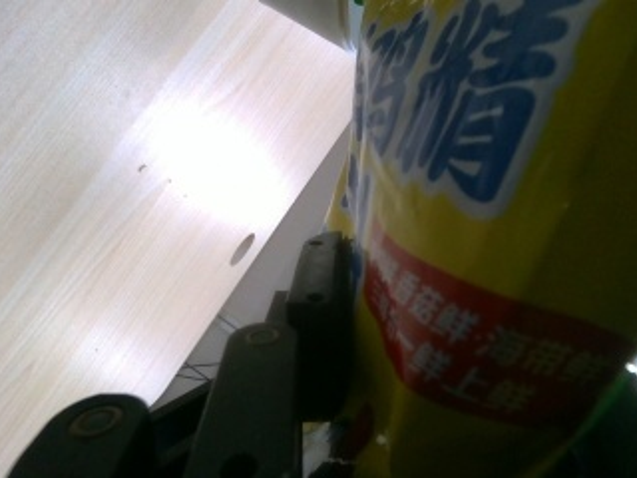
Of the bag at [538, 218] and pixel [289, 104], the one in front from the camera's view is the bag at [538, 218].
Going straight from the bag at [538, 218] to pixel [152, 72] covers 0.225 metres.
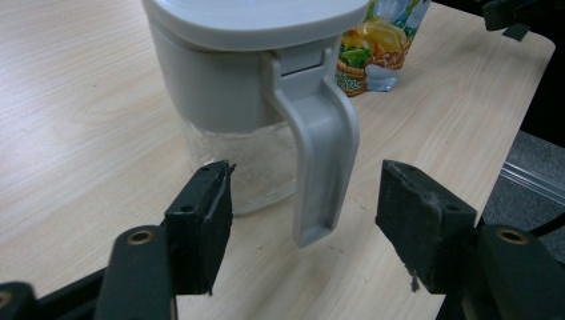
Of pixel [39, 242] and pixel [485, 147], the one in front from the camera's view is pixel [39, 242].
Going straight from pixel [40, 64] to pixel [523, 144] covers 1.381 metres.
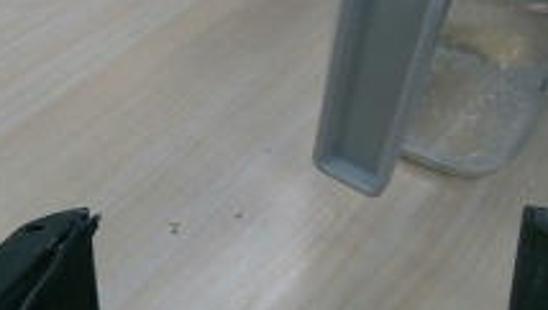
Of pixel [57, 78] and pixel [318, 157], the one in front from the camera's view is pixel [318, 157].
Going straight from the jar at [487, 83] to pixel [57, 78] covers 0.152 metres.
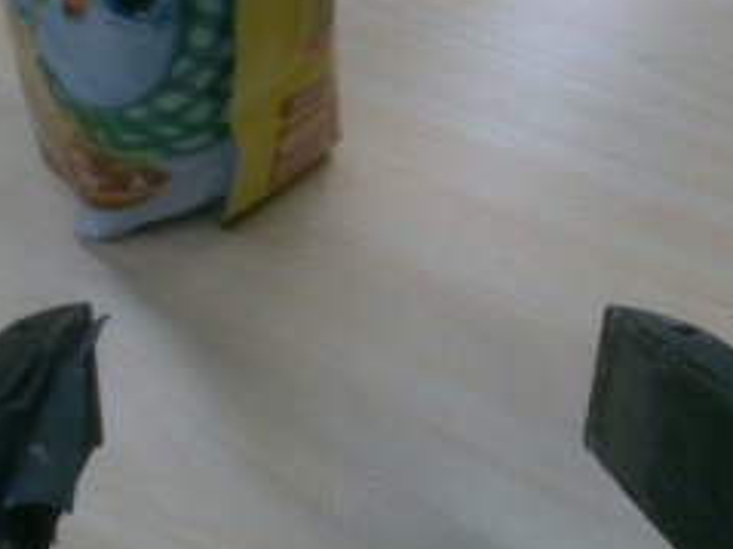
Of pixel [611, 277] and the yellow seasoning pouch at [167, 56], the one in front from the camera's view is the yellow seasoning pouch at [167, 56].
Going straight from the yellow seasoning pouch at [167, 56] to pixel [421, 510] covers 0.103 metres.
